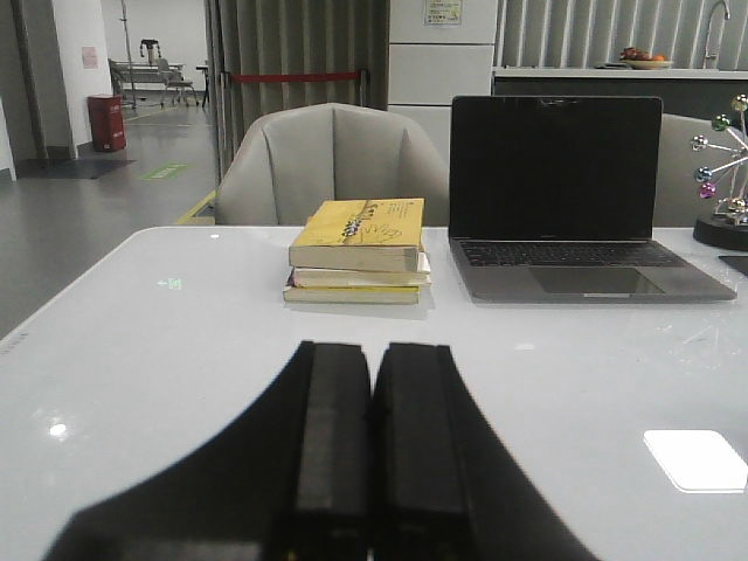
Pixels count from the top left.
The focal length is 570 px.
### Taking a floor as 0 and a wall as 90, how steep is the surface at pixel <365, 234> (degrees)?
About 3 degrees

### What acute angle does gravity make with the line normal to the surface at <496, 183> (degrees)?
About 82 degrees

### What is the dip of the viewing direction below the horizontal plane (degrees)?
About 22 degrees

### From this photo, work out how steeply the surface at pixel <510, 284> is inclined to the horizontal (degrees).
About 0 degrees

